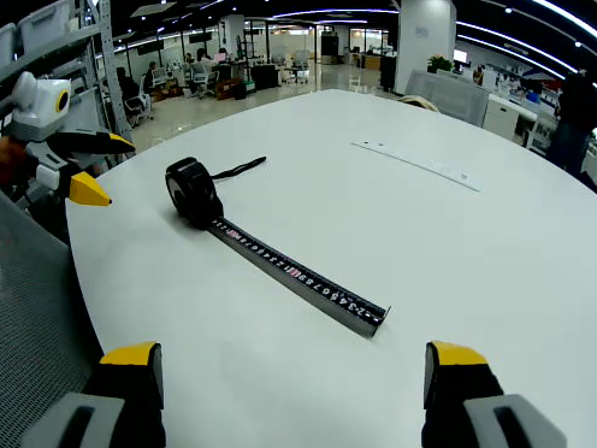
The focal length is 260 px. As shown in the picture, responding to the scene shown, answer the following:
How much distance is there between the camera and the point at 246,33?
4975 mm

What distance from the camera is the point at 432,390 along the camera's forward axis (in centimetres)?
7.1

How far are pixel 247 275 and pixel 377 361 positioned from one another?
0.525 feet

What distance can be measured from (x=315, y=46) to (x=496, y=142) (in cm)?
632.2

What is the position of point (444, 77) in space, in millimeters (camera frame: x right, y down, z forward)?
(721, -722, 951)

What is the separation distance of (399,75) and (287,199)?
18.282ft

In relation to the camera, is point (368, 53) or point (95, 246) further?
point (368, 53)

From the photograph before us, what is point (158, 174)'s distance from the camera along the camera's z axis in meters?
0.468

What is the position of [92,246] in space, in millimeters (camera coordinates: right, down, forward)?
(-326, 34, 304)

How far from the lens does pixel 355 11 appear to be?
15.422ft

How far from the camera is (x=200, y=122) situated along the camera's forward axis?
327.8 cm

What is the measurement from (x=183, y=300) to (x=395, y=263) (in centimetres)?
23.8

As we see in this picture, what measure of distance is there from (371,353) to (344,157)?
0.381 metres

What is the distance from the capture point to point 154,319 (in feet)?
0.723

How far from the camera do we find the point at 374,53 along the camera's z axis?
16.847 feet

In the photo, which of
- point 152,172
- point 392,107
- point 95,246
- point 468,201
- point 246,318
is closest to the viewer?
point 246,318

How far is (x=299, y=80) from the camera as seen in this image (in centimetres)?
507.2

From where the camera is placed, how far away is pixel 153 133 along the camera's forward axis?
3129 millimetres

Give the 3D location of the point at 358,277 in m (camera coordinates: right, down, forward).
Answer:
(0.064, 0.057, 0.263)

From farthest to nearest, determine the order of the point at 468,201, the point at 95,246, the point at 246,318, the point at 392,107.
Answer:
the point at 392,107
the point at 468,201
the point at 95,246
the point at 246,318

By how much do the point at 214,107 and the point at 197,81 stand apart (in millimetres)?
1180

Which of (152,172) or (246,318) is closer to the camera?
(246,318)

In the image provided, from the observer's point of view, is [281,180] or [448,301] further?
[281,180]
